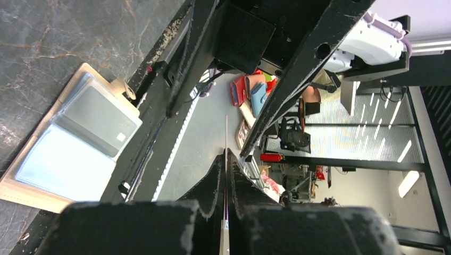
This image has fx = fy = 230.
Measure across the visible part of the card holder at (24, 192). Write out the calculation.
True size ≈ 16.9 cm
Edge pixels: (36, 208), (122, 84)
Size in pixels = √((122 - 36)² + (208 - 84)²) = 151 px
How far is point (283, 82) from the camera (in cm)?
14.1
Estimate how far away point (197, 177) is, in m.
0.518
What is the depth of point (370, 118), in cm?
443.5
